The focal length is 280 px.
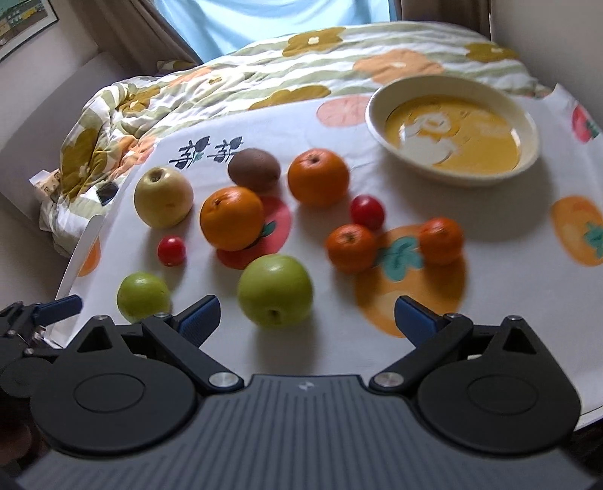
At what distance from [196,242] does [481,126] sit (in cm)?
35.7

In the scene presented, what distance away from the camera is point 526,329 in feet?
0.216

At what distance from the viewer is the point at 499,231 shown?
20.7 centimetres

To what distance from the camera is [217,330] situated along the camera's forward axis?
225mm

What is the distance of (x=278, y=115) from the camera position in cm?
38.9

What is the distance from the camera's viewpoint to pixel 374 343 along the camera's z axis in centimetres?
18.9

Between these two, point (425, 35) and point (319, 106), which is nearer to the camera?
point (319, 106)

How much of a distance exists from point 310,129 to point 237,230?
0.181 m

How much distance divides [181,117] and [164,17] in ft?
3.278

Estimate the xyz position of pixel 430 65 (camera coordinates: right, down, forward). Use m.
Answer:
(0.402, -0.539, 0.722)

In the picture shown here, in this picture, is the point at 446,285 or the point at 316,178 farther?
the point at 316,178

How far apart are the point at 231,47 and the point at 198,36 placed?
0.238m

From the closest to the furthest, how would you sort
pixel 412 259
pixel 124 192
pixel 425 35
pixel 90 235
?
1. pixel 412 259
2. pixel 90 235
3. pixel 124 192
4. pixel 425 35

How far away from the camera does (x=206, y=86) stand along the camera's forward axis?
98.8 centimetres

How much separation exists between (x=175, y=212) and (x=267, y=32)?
154.5 cm

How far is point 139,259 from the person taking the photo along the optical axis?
0.299 m

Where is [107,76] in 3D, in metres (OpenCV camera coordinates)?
(-1.175, -0.931, 1.168)

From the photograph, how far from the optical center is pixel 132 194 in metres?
0.380

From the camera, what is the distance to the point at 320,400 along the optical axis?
5.1 cm

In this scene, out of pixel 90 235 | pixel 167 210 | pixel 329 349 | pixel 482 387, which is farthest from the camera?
pixel 90 235

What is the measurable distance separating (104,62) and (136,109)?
2.218ft

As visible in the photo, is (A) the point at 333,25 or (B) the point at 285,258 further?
(A) the point at 333,25

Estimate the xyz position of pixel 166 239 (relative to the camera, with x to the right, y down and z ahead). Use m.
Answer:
(-0.145, 0.006, 0.271)
